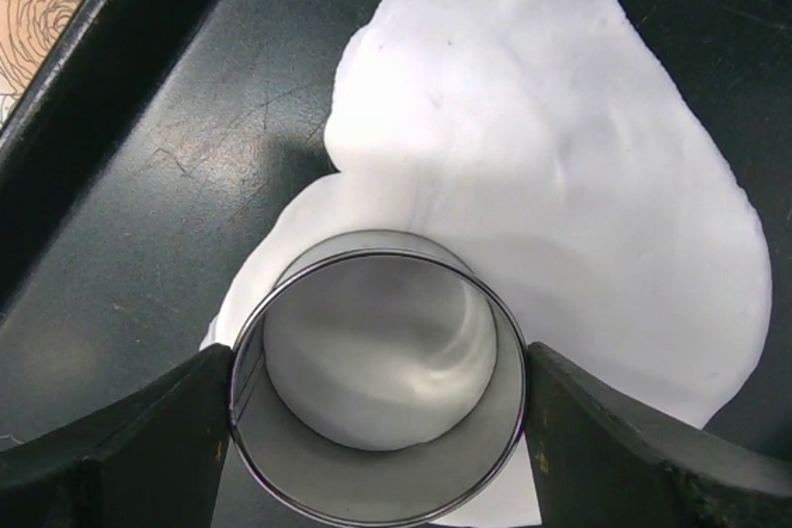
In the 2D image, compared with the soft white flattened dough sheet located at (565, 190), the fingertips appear lower.
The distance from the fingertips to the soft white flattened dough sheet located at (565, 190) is 63 millimeters.
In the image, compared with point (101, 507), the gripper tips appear higher.
